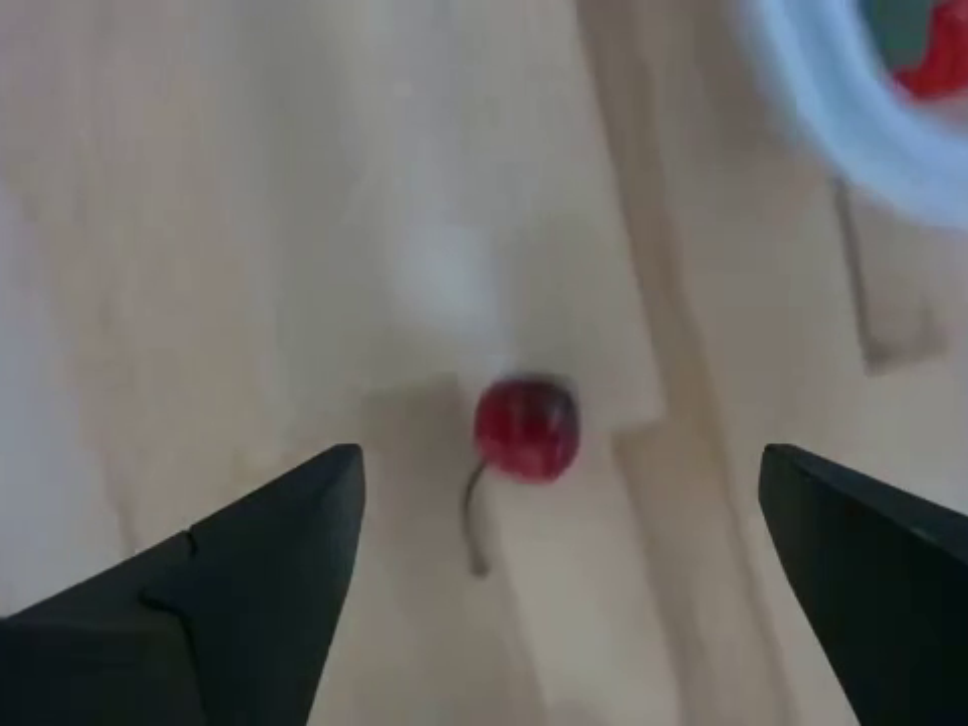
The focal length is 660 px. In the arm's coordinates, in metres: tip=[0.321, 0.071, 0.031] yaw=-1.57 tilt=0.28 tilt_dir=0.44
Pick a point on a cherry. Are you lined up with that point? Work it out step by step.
Cherry: at (527, 428)
Going straight down, the gripper lands at: (589, 429)
Offset right in the picture ≈ -0.012 m
Offset up in the picture ≈ 0.003 m
Picture right, in the arm's axes = (cos(yaw), sin(yaw)) = (cos(-1.57), sin(-1.57)) = (0.001, -1.000)
Picture up, in the arm's axes = (-sin(yaw), cos(yaw)) = (1.000, 0.001)
Move = offset right × picture right + offset up × picture up = -0.012 × (0.001, -1.000) + 0.003 × (1.000, 0.001) = (0.003, 0.012) m
New position = tip + move = (0.321, 0.071) + (0.003, 0.012) = (0.324, 0.083) m
Distance to move = √(0.003² + 0.012²) = 0.012 m
Lined up (within 0.02 m)? 0.012 < 0.02, so yes
